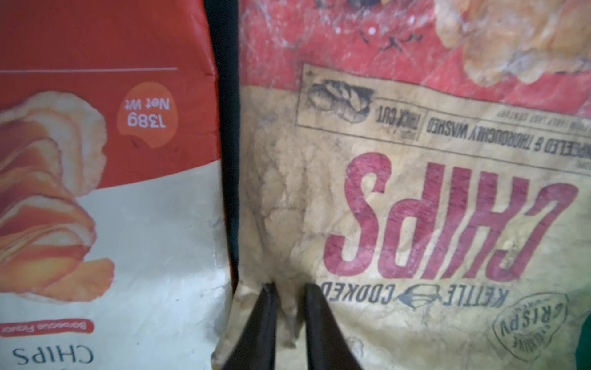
- Estimate the camera's range to the red-and-white CHIPS bag at x=111, y=160. A rough figure will do.
- The photo places the red-and-white CHIPS bag at x=111, y=160 at a depth of 0.09 m.
- Estimate the camera's range to the tan CHIPS bag at x=416, y=224. A rough figure will do.
- The photo places the tan CHIPS bag at x=416, y=224 at a depth of 0.09 m.
- Estimate the camera's range to the spot at pixel x=191, y=221. A rough figure will do.
- The photo places the spot at pixel x=191, y=221 at a depth of 0.10 m.
